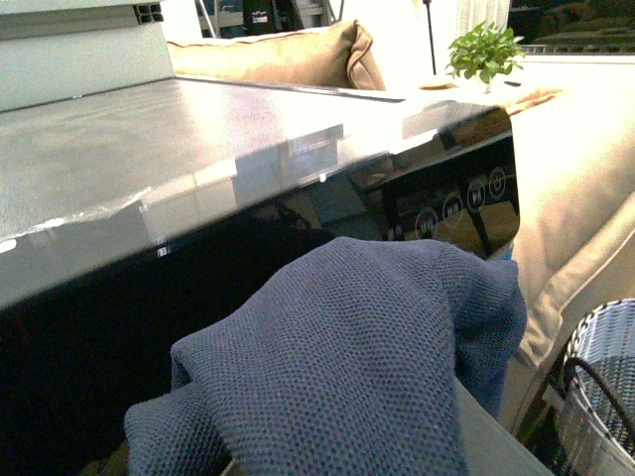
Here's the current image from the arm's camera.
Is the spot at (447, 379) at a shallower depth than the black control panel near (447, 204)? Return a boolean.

True

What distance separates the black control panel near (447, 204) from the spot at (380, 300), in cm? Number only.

16.2

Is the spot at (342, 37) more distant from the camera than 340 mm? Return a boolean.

True

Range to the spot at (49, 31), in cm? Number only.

50.7

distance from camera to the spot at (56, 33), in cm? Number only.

51.2

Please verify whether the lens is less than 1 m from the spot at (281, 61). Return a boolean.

True

